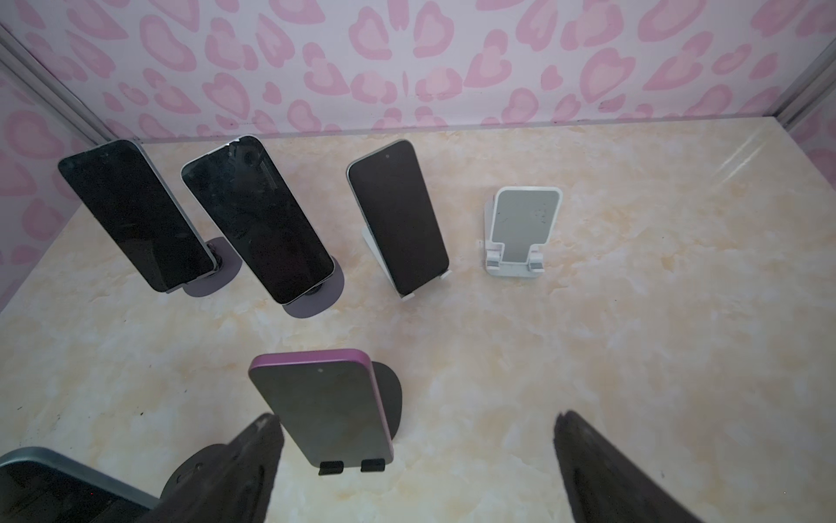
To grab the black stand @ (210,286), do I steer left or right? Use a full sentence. In this image, the black stand @ (210,286) sits on the gripper's left.
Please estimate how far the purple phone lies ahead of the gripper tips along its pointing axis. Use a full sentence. For the fingertips to be even with the purple phone, the arm must advance 6.5 cm.
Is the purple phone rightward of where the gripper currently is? Nope.
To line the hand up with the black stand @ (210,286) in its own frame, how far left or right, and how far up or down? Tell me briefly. You'd move 27.3 cm left and 11.1 cm down.
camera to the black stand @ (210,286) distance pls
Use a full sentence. The black stand @ (210,286) lies at roughly 38.7 cm from the camera.
